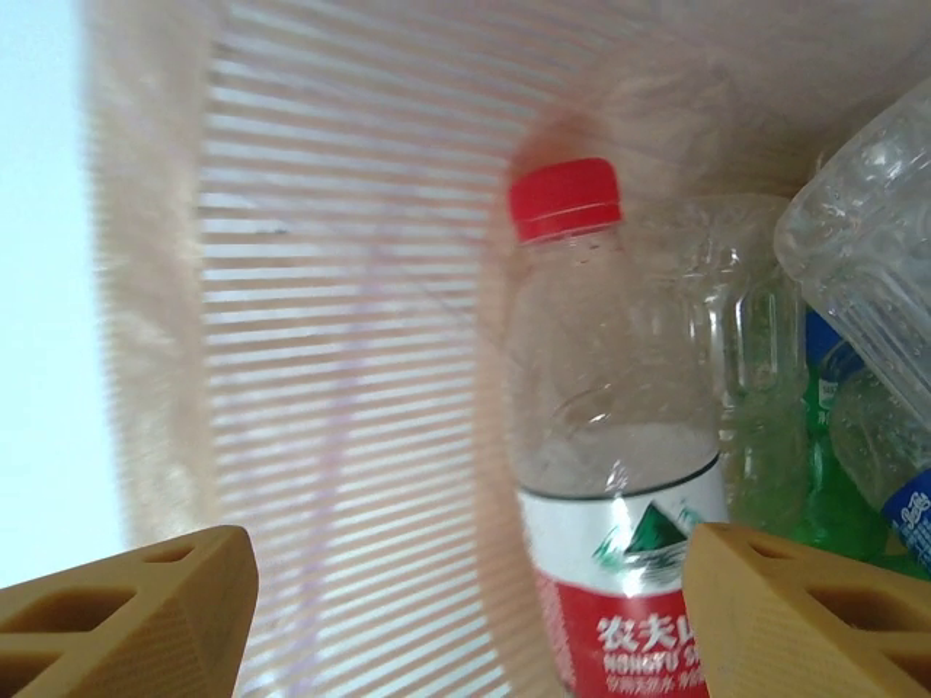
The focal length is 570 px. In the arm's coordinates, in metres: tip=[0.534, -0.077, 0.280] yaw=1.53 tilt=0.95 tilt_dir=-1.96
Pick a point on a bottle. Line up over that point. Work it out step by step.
Bottle: pixel (616, 524)
Going straight down, the gripper lands at: (848, 401)
Offset right in the image: about -0.016 m
Offset up in the image: about -0.019 m
Image right, in the arm's axes = (cos(yaw), sin(yaw)) = (cos(1.53), sin(1.53)) = (0.041, 0.999)
Image up, in the arm's axes = (-sin(yaw), cos(yaw)) = (-0.999, 0.041)
Move = offset right * image right + offset up * image up = -0.016 * (0.041, 0.999) + (-0.019) * (-0.999, 0.041) = (0.018, -0.017) m
New position = tip + move = (0.534, -0.077) + (0.018, -0.017) = (0.552, -0.094) m
Distance to move = sqrt(0.018^2 + (-0.017)^2) = 0.025 m
Lined up before the move (within 0.02 m)? 0.025 >= 0.02, so no
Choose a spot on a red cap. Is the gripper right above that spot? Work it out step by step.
Red cap: pixel (570, 197)
Going straight down, the gripper lands at: (848, 401)
Offset right in the image: about -0.041 m
Offset up in the image: about 0.062 m
Image right, in the arm's axes = (cos(yaw), sin(yaw)) = (cos(1.53), sin(1.53)) = (0.041, 0.999)
Image up, in the arm's axes = (-sin(yaw), cos(yaw)) = (-0.999, 0.041)
Move = offset right * image right + offset up * image up = -0.041 * (0.041, 0.999) + 0.062 * (-0.999, 0.041) = (-0.064, -0.038) m
New position = tip + move = (0.534, -0.077) + (-0.064, -0.038) = (0.470, -0.115) m
Distance to move = sqrt((-0.064)^2 + (-0.038)^2) = 0.074 m
Lined up (within 0.02 m)? 0.074 >= 0.02, so no
